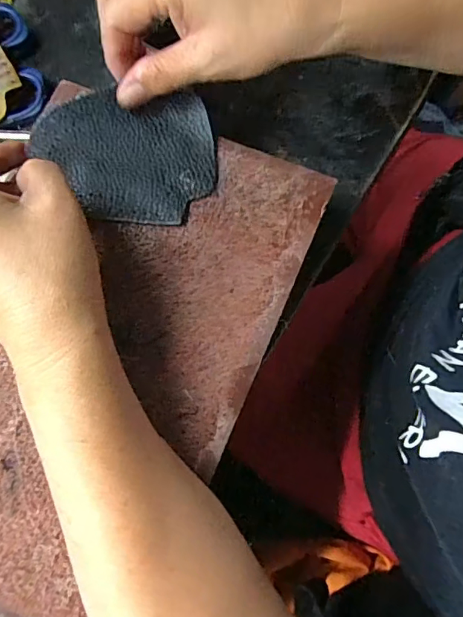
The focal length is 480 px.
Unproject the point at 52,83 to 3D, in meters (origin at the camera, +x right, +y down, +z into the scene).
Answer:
(-0.130, -0.164, 0.333)

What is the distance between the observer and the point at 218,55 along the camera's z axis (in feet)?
0.80

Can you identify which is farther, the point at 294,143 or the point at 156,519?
the point at 294,143

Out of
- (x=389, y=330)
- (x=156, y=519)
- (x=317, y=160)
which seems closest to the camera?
(x=156, y=519)

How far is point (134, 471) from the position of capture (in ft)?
0.64

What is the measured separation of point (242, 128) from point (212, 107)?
0.99 inches

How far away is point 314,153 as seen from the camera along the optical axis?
319 mm

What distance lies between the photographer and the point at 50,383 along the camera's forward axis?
19.5 cm

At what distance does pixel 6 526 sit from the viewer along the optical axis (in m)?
0.24

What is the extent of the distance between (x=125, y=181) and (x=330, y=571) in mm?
410

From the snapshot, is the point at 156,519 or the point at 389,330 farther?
the point at 389,330

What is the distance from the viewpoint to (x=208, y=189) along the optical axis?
272mm

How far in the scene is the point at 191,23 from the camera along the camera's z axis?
0.24 m

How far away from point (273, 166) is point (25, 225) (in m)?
0.14

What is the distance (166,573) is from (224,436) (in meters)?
0.07

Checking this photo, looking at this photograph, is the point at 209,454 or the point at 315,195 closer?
the point at 209,454

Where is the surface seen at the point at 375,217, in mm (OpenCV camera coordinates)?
(157, -101, 540)

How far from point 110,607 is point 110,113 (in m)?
0.24

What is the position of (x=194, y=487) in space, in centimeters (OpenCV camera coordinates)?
(-1.8, 8.2, 22.2)

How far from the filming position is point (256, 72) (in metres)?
0.26

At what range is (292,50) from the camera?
9.72 inches

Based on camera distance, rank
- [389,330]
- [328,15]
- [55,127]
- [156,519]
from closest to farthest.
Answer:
1. [156,519]
2. [328,15]
3. [55,127]
4. [389,330]

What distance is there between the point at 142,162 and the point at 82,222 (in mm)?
78
